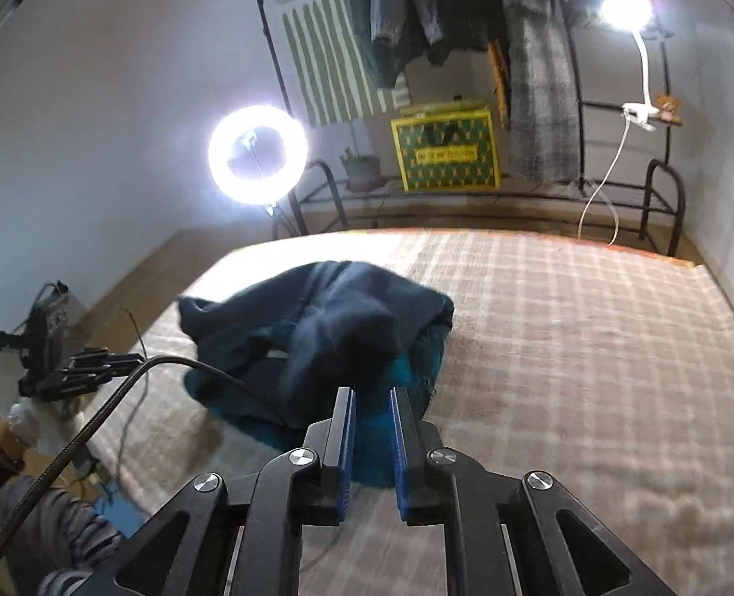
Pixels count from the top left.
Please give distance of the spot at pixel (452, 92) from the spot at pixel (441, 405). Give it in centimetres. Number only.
114.5
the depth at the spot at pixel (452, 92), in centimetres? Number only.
96.2
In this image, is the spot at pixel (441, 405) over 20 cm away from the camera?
Yes.
